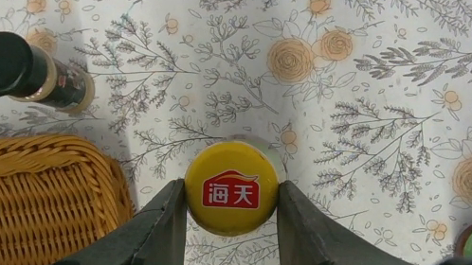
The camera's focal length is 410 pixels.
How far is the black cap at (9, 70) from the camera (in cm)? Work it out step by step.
True size ≈ 3.9 cm
Endpoints: (9, 32), (9, 94)
Size in the image = 94 − 32 = 62 px
Depth = focal length × true size / size in the image = 410 × 3.9 / 62 = 25.8 cm
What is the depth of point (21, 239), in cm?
34.7
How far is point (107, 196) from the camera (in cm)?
28.6
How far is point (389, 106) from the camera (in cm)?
34.1
